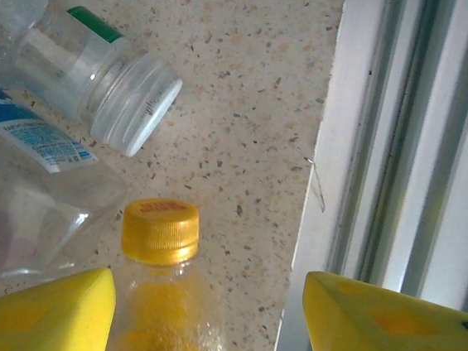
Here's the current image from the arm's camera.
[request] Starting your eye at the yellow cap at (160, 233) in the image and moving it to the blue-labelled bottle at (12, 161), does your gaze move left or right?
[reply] left
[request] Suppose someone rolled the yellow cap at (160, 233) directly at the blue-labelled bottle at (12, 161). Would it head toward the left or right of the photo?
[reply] left
